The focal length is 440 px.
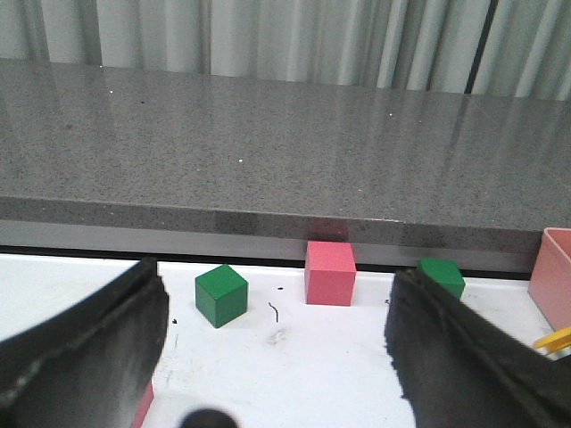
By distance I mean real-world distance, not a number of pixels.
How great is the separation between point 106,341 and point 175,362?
17.77 inches

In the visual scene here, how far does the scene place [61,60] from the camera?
1132mm

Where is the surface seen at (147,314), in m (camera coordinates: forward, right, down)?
(0.097, -0.031, 0.027)

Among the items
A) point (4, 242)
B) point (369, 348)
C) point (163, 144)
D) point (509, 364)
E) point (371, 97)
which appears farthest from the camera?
point (371, 97)

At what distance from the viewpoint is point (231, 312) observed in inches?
21.36

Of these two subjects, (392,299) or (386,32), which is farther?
(386,32)

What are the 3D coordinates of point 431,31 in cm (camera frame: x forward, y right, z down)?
(109.1, 35.9, -40.2)

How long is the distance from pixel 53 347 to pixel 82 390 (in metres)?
0.01

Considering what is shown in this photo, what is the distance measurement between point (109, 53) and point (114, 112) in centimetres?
34.0

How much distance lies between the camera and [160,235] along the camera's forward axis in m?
0.62

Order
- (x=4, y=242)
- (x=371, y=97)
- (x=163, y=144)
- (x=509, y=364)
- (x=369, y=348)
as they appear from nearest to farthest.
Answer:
1. (x=509, y=364)
2. (x=369, y=348)
3. (x=4, y=242)
4. (x=163, y=144)
5. (x=371, y=97)

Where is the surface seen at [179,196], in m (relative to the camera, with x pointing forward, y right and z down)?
(0.614, -0.149, 0.003)

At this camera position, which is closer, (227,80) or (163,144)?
(163,144)

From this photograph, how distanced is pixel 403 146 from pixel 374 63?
41.3cm

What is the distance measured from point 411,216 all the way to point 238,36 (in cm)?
70.3

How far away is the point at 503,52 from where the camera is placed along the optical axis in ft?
3.68

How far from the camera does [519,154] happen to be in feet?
2.69

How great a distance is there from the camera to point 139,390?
100 mm

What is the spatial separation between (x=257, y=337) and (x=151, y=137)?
0.42 meters

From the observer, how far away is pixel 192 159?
0.71m

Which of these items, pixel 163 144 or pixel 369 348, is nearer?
pixel 369 348

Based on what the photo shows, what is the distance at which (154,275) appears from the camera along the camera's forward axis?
4.00 inches

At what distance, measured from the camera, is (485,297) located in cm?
61.5
